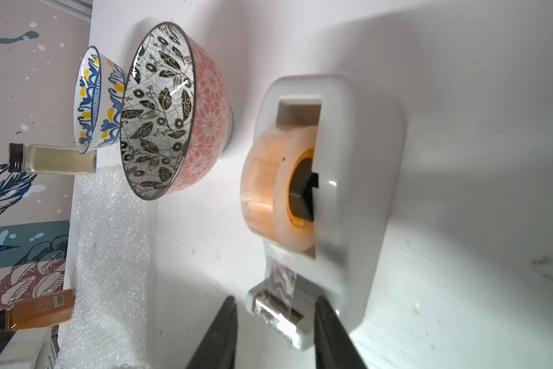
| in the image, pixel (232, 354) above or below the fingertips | below |
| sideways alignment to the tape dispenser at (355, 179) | right by 30 millimeters |
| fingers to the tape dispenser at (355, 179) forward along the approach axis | 21 millimeters |
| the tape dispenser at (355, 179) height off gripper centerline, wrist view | up by 42 millimeters |
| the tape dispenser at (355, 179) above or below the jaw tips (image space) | above |
